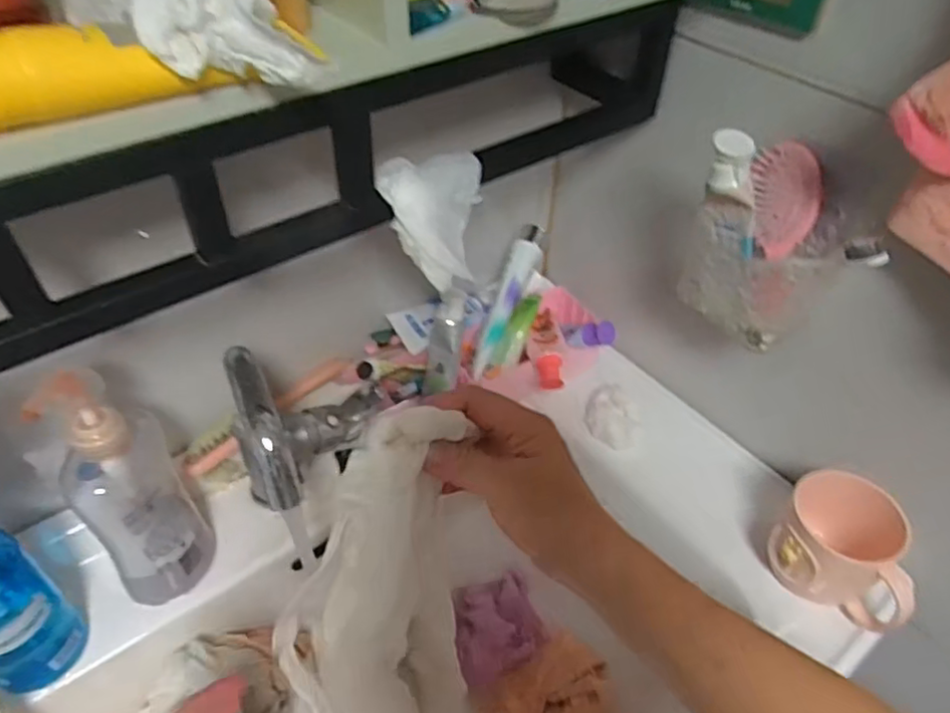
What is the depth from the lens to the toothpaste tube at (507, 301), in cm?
67.8
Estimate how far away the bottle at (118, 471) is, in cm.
49.6
